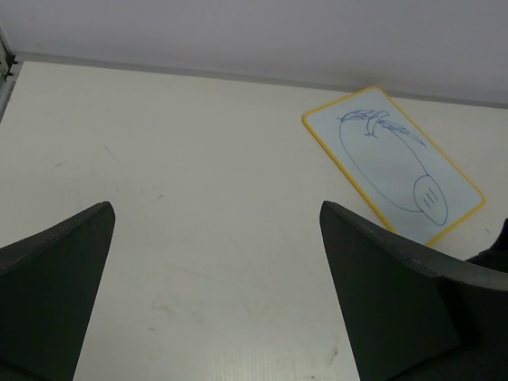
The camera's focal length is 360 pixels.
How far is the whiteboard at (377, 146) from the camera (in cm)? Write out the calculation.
Physical size ≈ 29.5 cm
Edge pixels: (337, 101), (450, 227)
Apparent size = √((450 - 337)² + (227 - 101)²) = 169 px
Depth = focal length · physical size / apparent size = 360 · 29.5 / 169 = 62.8 cm
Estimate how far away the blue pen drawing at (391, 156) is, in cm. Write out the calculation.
Physical size ≈ 24.8 cm
Edge pixels: (349, 111), (447, 216)
Apparent size = √((447 - 349)² + (216 - 111)²) = 144 px
Depth = focal length · physical size / apparent size = 360 · 24.8 / 144 = 62.0 cm
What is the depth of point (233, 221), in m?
0.531
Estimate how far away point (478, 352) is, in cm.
6.2
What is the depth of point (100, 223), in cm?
13.6
